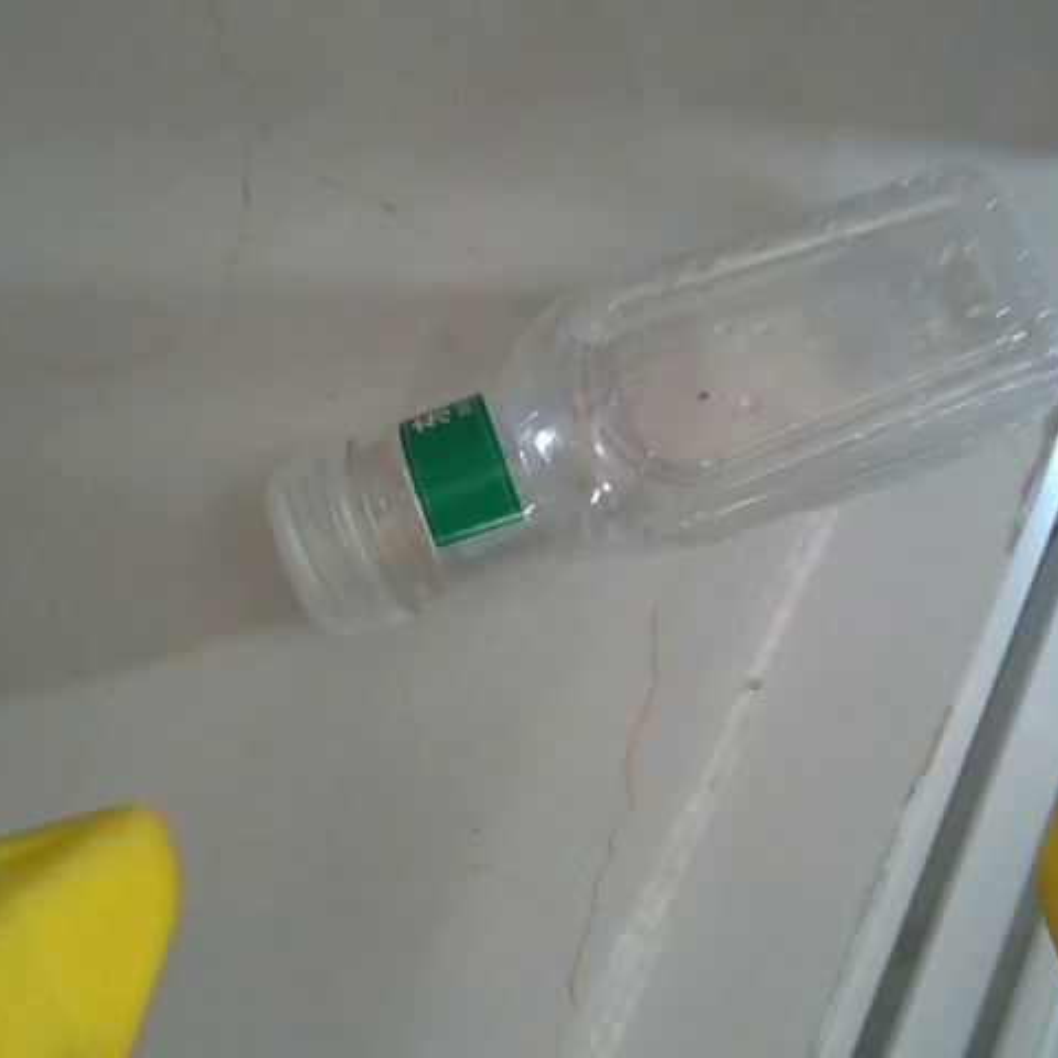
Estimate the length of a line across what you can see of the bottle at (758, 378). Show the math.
Real size ≈ 16.5 cm
Edges: (277, 549), (1038, 280)
Apparent size = √((1038 − 277)² + (549 − 280)²) = 807 px
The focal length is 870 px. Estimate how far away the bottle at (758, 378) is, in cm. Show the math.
Distance from the camera = focal length × real size / apparent size = 870 × 16.5 / 807 = 17.8 cm
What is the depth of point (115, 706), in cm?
19.2
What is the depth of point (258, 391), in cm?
20.7
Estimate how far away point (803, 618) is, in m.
0.228
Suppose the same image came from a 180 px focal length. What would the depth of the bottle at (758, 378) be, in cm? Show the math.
Distance from the camera = focal length × real size / apparent size = 180 × 16.5 / 807 = 3.7 cm
